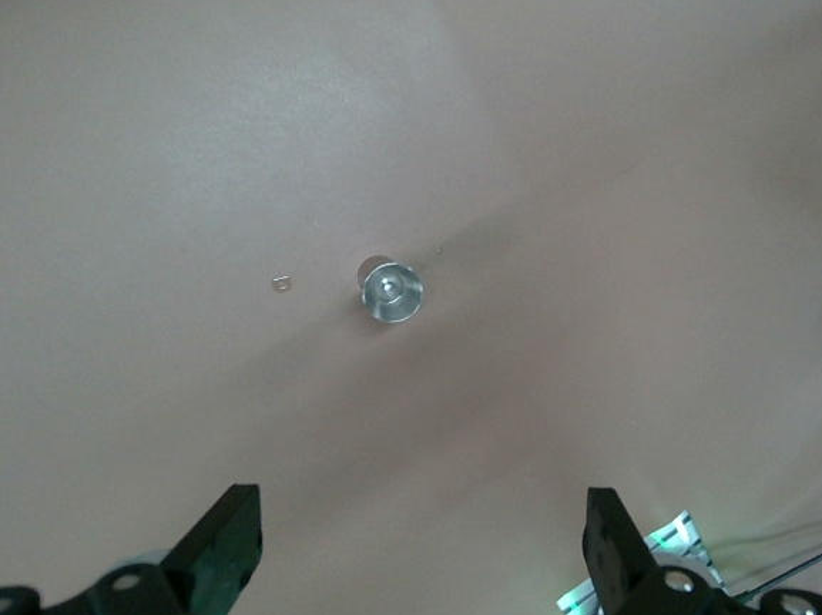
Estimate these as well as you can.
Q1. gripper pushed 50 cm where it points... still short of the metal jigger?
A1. Nope

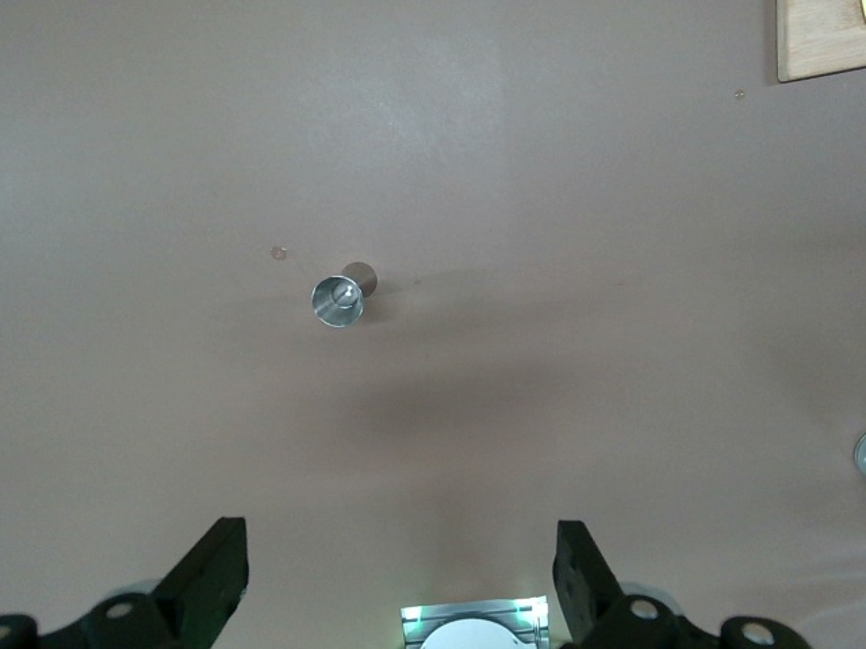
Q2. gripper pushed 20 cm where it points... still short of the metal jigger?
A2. Yep

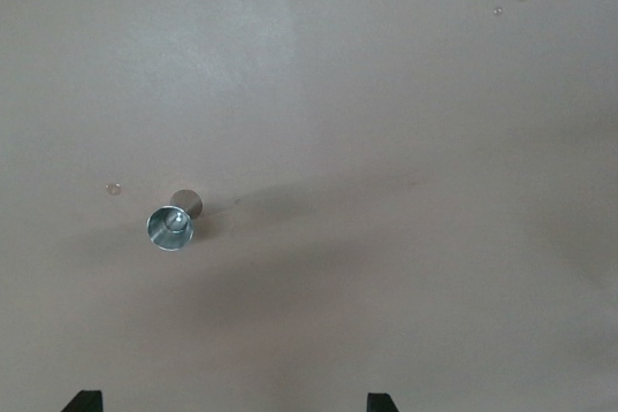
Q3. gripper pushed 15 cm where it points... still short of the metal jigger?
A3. Yep

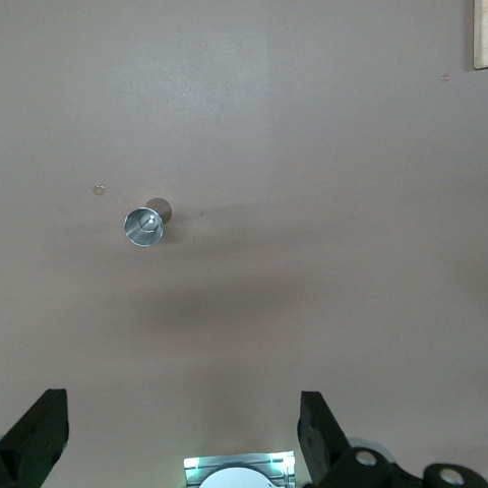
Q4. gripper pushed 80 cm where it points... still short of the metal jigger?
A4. Nope

